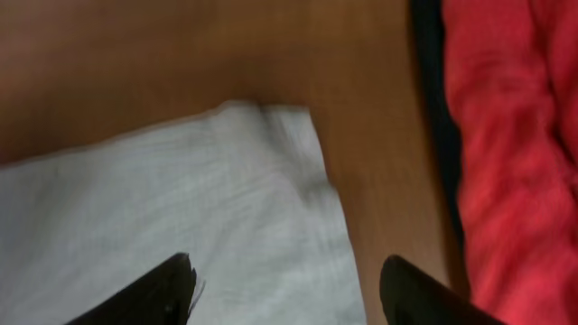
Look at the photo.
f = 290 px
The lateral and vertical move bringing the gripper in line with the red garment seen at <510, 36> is 150 mm right and 67 mm up.
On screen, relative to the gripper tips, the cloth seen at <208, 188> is higher.
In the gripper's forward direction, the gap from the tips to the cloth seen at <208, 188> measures 149 mm.
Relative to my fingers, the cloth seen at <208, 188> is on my left.
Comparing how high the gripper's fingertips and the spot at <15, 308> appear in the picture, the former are higher.
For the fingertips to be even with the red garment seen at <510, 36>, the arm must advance 141 mm.
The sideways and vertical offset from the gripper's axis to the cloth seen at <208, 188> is 69 mm left and 55 mm down.
